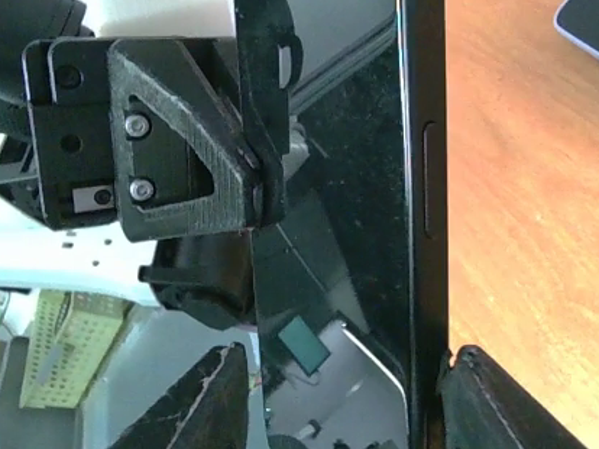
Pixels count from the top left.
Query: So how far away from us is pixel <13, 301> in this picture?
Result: Roughly 117 cm from the viewpoint.
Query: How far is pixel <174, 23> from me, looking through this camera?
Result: The camera is 20 cm from pixel <174, 23>.
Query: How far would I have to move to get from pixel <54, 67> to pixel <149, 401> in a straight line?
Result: About 65 cm, straight-line.
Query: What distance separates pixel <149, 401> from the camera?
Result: Roughly 76 cm.
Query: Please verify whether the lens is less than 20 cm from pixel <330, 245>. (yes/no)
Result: Yes
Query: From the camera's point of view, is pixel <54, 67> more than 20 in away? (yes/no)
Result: No
